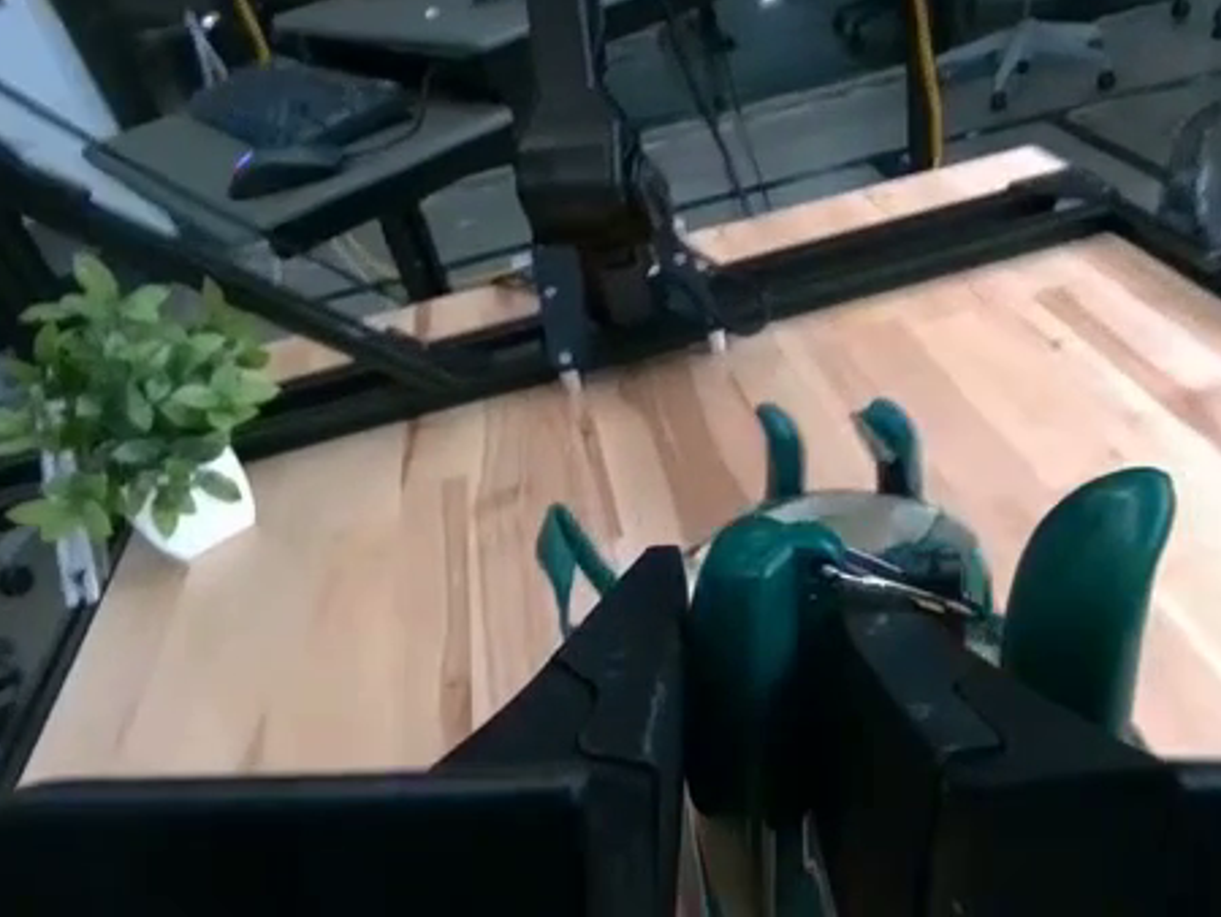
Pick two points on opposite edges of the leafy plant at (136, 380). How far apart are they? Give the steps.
Real size ≈ 14.5 cm
Edges: (84, 529), (168, 291)
Size in the image = √((168 − 84)² + (529 − 291)²) = 252 px
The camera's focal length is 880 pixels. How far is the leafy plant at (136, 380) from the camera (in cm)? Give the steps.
Depth = focal length × real size / size in the image = 880 × 14.5 / 252 = 50.6 cm
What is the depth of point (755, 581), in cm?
8.3
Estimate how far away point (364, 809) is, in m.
0.03
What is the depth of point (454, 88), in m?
1.02
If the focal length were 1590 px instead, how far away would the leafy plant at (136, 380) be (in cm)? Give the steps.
Depth = focal length × real size / size in the image = 1590 × 14.5 / 252 = 91.5 cm
